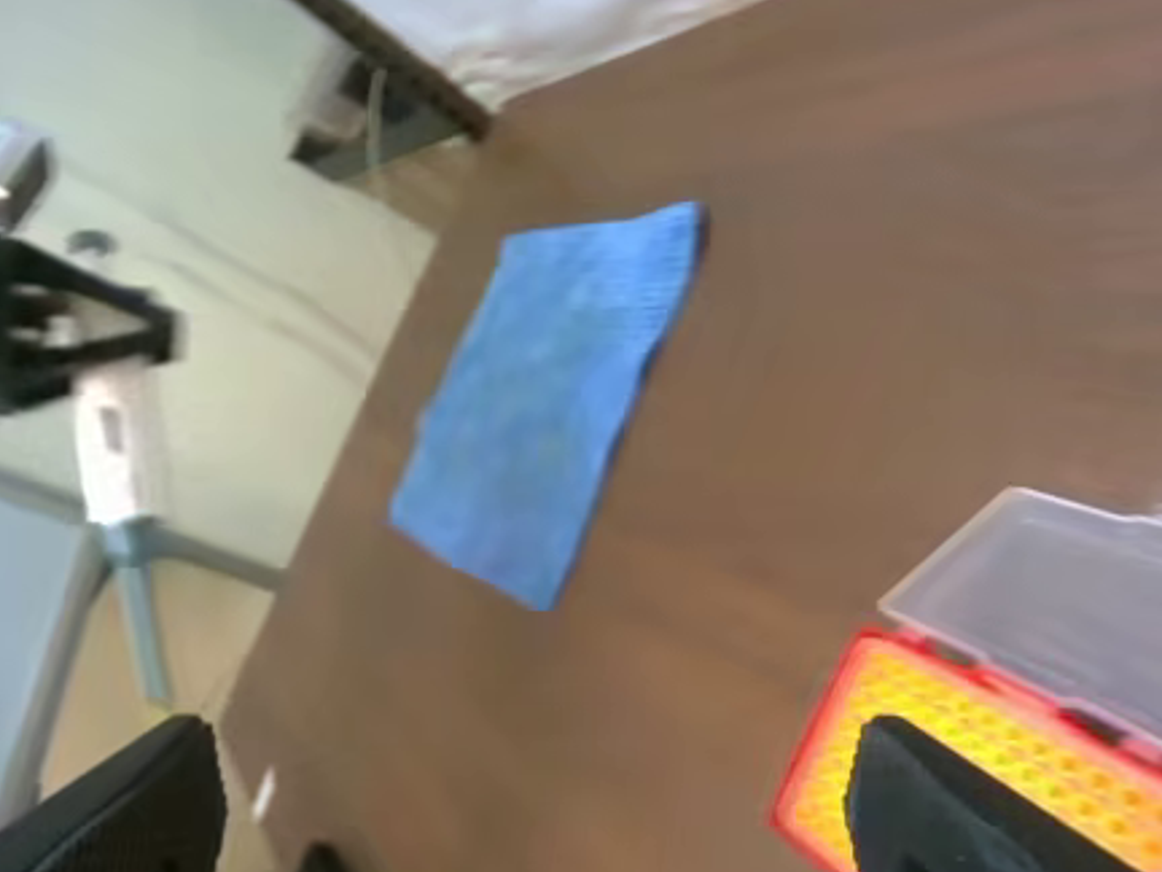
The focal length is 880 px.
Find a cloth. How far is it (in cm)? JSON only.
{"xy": [523, 421], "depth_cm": 70.8}
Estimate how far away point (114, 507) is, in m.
0.402
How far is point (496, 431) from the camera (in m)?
0.732
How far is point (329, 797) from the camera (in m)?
0.728
